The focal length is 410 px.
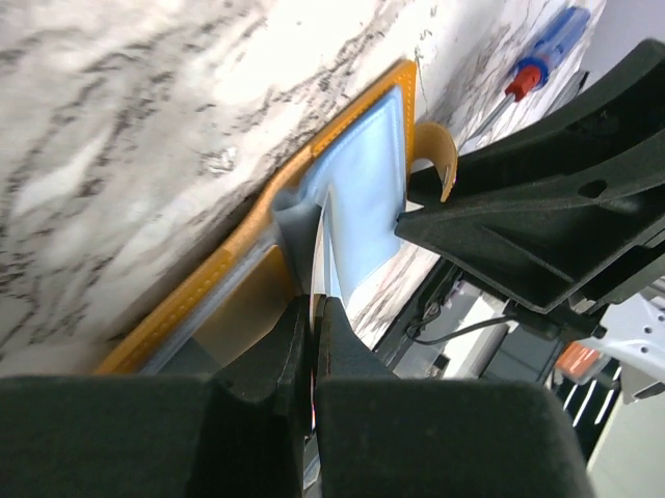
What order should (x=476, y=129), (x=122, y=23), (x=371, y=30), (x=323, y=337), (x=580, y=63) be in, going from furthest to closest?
(x=580, y=63), (x=476, y=129), (x=371, y=30), (x=323, y=337), (x=122, y=23)

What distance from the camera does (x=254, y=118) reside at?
0.348 ft

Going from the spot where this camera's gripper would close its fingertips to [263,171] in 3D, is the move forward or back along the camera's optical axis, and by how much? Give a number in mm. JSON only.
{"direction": "back", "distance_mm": 29}

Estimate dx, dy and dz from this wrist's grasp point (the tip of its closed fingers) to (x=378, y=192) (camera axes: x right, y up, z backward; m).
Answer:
(0.025, 0.045, -0.024)

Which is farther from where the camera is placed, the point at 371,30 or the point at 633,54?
the point at 633,54

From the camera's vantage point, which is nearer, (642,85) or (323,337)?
(323,337)

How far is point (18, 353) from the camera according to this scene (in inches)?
3.33

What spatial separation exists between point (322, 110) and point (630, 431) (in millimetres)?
3178

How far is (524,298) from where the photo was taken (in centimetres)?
19.0

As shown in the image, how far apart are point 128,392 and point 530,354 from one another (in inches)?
103.74

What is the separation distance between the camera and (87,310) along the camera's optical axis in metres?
0.094

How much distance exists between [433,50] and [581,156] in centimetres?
8.4

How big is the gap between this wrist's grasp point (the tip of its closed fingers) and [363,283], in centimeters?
9.9

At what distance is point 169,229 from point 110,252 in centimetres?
1.5

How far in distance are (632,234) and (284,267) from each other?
0.132m

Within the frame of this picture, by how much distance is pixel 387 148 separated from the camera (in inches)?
6.35

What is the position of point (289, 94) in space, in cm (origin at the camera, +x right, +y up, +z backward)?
(-1.3, 4.4, -11.2)

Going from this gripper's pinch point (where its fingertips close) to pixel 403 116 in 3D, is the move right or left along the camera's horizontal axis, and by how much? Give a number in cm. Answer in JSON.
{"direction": "right", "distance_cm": 3.4}

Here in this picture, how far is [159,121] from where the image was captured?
8.5 cm

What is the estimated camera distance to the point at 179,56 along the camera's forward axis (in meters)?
0.081

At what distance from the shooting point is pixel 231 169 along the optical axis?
0.109m

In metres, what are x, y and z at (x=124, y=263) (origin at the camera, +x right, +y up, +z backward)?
(-0.050, -0.002, -0.095)

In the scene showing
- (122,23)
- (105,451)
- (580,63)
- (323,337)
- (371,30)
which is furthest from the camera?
(580,63)

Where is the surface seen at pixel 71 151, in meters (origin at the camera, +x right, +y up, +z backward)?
(-0.048, 0.019, -0.073)

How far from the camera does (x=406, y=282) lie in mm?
335

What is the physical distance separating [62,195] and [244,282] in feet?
0.201

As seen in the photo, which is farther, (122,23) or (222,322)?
(222,322)
